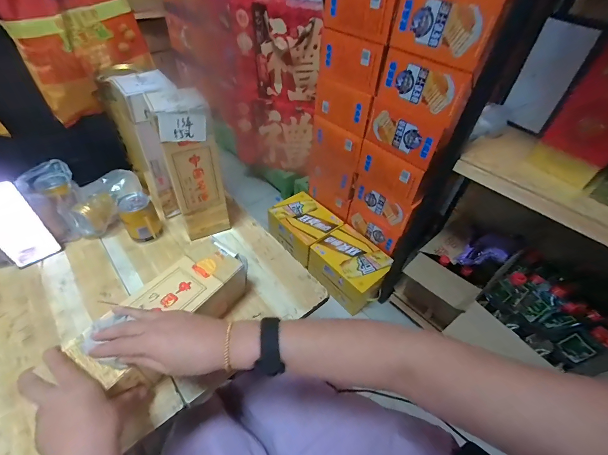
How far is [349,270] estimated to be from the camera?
3.524 ft

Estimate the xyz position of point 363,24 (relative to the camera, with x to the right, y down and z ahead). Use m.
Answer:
(0.159, -0.542, 0.784)

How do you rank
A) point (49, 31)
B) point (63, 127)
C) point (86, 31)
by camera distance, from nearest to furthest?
point (49, 31), point (86, 31), point (63, 127)

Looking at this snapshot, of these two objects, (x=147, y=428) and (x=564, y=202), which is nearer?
(x=147, y=428)

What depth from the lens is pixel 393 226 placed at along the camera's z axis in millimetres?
1047

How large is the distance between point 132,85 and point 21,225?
12.83 inches

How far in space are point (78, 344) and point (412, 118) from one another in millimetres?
855

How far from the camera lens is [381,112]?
87.3cm

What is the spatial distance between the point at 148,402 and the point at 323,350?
0.273 m

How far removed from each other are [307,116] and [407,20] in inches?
23.87

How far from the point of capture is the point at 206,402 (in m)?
0.548

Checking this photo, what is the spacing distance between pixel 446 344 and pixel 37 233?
0.709 m

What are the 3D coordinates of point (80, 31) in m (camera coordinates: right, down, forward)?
(-0.435, -0.382, 0.571)

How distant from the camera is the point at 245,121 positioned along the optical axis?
143.2cm

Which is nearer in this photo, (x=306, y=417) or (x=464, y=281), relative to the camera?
(x=306, y=417)

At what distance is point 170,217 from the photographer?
0.671 meters

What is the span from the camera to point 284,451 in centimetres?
51.6

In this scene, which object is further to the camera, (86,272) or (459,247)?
(459,247)

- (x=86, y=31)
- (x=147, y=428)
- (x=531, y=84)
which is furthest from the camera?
(x=531, y=84)

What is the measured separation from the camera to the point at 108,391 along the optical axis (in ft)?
1.136

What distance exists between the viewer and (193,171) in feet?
1.741

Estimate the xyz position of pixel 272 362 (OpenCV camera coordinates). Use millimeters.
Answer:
(-37, 159, 345)

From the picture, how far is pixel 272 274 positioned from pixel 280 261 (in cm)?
3.6
